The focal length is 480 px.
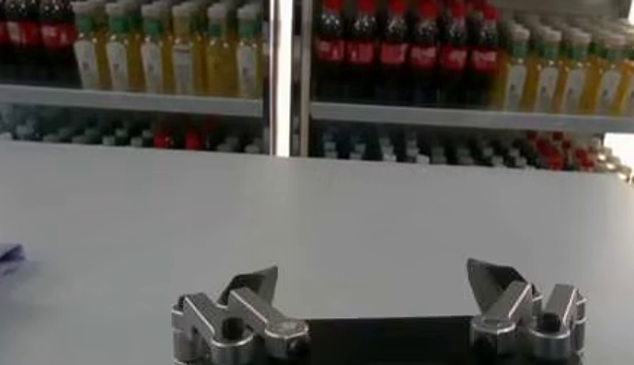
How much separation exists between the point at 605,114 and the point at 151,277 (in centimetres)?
110.8

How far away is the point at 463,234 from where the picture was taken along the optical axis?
45.5 centimetres

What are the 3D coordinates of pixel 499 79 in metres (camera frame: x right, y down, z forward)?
(0.431, -0.244, 1.096)

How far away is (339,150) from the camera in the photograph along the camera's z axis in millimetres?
1305

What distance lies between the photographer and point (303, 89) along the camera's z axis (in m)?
1.093

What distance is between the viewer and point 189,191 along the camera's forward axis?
1.726ft

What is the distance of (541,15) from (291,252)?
3.883ft

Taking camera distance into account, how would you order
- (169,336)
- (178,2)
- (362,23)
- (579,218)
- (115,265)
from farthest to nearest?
1. (178,2)
2. (362,23)
3. (579,218)
4. (115,265)
5. (169,336)

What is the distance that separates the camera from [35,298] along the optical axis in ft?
1.190

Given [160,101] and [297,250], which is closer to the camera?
[297,250]

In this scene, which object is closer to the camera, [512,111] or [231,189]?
[231,189]

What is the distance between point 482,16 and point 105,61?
0.865 meters

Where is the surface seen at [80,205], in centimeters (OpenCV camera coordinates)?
(-22.8, 2.2, 49.1)

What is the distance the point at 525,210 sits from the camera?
1.658ft

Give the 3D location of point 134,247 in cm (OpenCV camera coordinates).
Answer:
(-15.3, 5.5, 42.5)

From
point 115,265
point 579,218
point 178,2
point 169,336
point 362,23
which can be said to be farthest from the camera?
point 178,2

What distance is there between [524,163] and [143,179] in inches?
38.12

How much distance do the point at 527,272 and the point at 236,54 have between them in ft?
2.896

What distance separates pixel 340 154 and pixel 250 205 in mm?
798

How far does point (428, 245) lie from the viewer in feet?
1.435

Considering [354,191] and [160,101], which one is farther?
[160,101]

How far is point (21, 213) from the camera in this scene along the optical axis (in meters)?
0.477

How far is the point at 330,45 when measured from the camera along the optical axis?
1.079 m
